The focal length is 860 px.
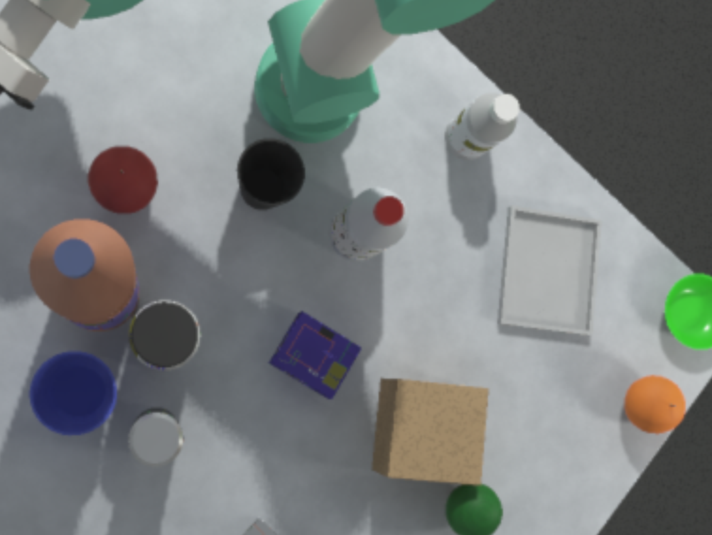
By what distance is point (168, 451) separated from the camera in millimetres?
837

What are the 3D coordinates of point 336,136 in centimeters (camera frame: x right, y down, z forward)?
(-2.4, -15.9, 105.5)

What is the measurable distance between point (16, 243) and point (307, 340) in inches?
13.56

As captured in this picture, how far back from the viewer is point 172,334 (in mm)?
856

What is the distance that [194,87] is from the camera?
3.356 feet

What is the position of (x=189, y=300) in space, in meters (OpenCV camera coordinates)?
(-0.193, 0.038, 0.991)

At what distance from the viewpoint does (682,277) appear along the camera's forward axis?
1108mm

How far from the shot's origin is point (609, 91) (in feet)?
6.76

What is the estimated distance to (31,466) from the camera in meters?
0.93

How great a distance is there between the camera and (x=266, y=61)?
1.01 metres

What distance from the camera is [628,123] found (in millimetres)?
2061

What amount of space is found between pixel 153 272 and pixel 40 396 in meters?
0.19

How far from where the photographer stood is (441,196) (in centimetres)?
107.7

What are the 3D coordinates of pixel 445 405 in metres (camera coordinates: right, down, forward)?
(0.101, 0.156, 0.967)
